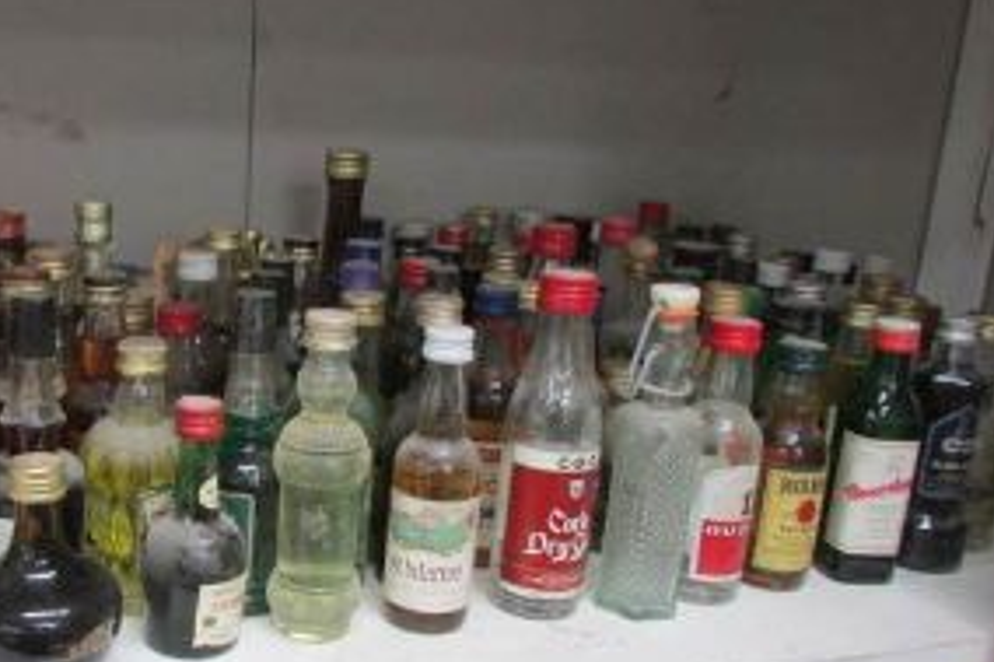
I'm wondering whether the bottle with red cap at (551,457) is less wide than 0.6 inches. Reply YES or NO.
NO.
I need the length of the bottle with clear liquid at (320,488). Roughly is fine.
About 4 inches.
